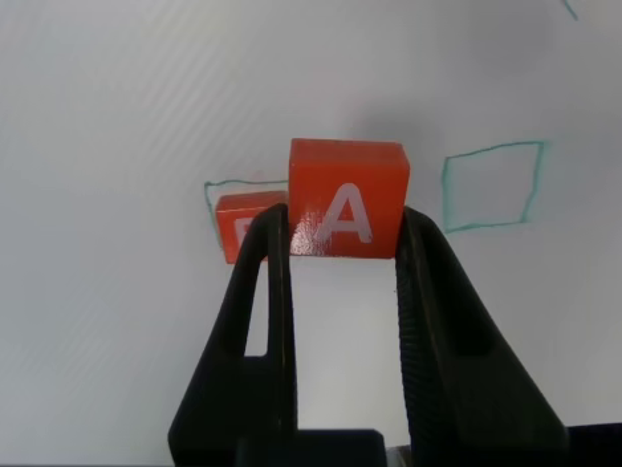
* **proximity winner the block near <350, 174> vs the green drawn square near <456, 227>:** the block
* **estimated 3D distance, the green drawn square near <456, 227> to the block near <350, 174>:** 0.12 meters
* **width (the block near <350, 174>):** 0.03 meters
